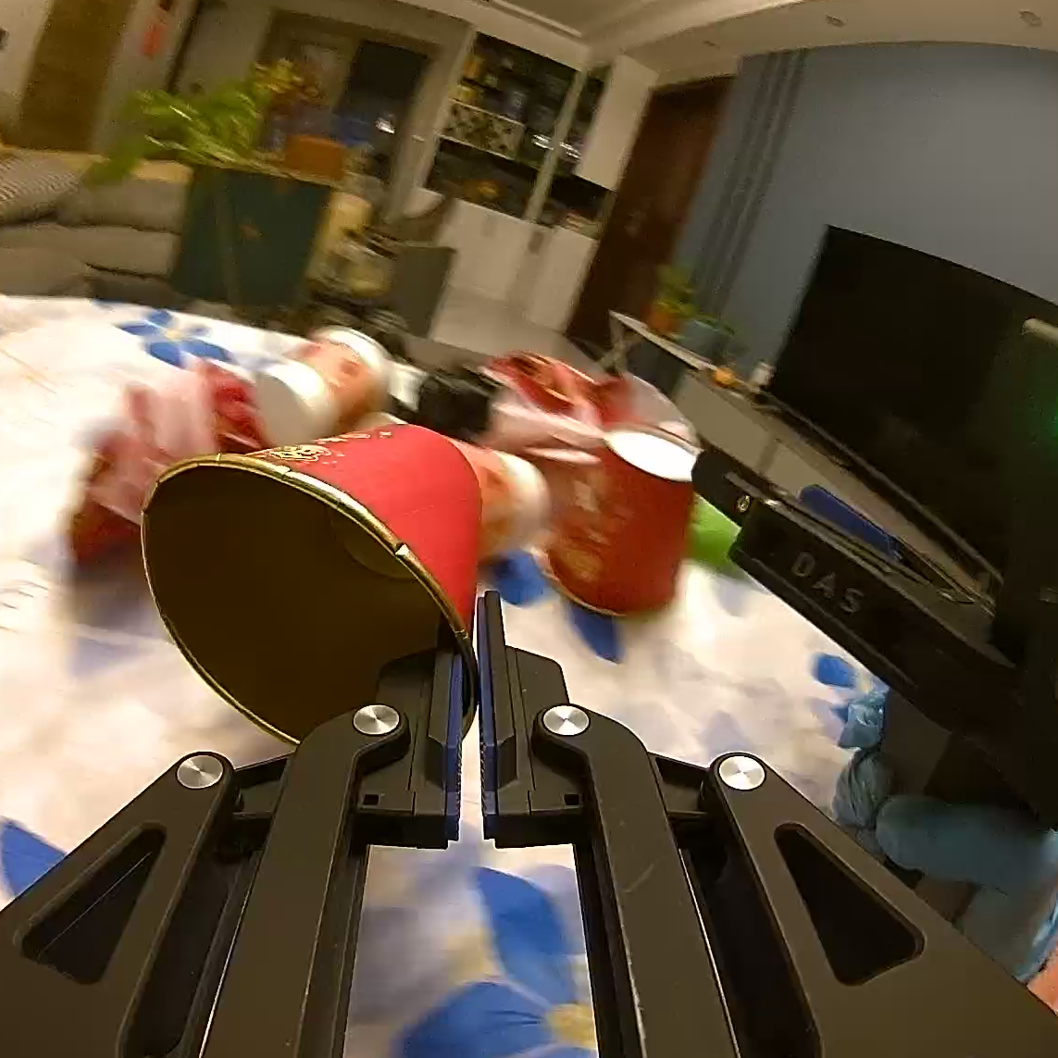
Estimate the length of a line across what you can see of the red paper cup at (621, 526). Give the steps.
Actual span: about 9.6 cm
Opposite edges: (603, 611), (644, 427)
Span in the image = sqrt((644 - 603)^2 + (611 - 427)^2) = 189 px
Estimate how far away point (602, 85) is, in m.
3.92
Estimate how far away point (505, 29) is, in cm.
385.0
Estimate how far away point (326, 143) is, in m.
2.65
